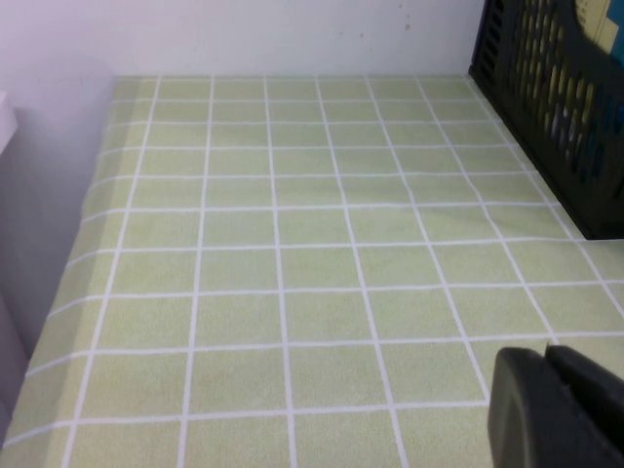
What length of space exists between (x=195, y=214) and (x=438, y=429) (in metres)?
0.207

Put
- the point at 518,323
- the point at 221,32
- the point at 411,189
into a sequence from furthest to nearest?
the point at 221,32, the point at 411,189, the point at 518,323

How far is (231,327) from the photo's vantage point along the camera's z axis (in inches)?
12.55

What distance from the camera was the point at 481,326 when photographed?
1.077ft

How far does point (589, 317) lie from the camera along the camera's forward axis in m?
0.337

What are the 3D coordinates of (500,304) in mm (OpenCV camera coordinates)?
(107, 37, 341)

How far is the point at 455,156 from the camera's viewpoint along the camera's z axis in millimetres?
462

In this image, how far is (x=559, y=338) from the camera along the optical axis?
324 mm

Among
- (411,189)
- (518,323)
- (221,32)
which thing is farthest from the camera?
(221,32)

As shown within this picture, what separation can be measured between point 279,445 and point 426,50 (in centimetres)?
41.8

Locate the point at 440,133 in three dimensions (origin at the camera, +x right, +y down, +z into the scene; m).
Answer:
(0.104, -0.088, 0.489)

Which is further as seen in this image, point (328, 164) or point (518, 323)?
point (328, 164)

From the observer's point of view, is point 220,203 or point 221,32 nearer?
point 220,203

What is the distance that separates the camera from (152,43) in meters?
0.541

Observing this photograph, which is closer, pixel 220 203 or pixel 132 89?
pixel 220 203

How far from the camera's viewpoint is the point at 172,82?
0.545 metres

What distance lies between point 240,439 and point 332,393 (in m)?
0.050

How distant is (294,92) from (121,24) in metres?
0.163

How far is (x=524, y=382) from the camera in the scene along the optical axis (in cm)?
9.7

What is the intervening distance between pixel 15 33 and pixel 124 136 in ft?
0.527

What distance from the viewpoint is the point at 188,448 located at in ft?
0.866

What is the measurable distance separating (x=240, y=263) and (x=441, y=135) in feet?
0.728

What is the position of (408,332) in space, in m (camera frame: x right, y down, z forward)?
(0.051, 0.051, 0.322)
